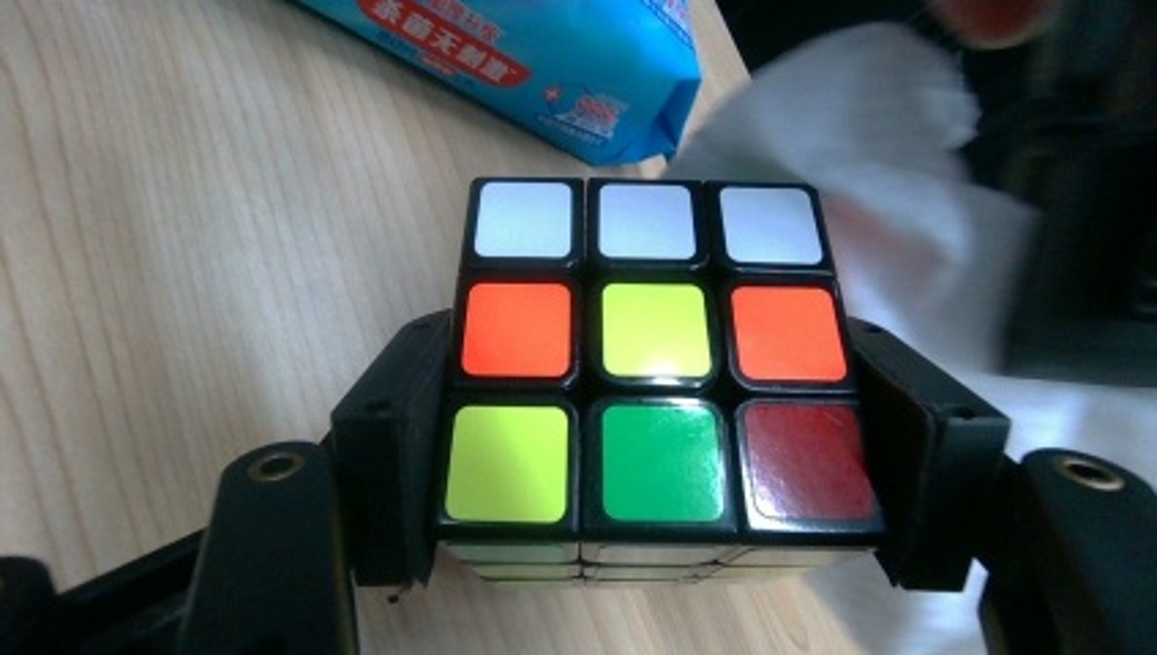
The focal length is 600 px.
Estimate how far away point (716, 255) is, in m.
0.08
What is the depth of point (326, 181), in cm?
16.6
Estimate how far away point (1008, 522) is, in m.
0.06
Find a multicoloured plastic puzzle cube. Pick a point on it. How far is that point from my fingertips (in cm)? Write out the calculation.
Where the fingertips would meet: at (624, 361), depth ~ 11.2 cm
Multicoloured plastic puzzle cube: at (653, 459), depth ~ 6.5 cm
Forward = object depth - fingertip depth = 6.5 - 11.2 = -4.7 cm
Right of the fingertips ~ -0.1 cm
Down from the fingertips ~ 0.8 cm
Distance = sqrt(forward**2 + right**2 + down**2) = sqrt((-4.7)**2 + (-0.1)**2 + 0.8**2) = 4.8 cm
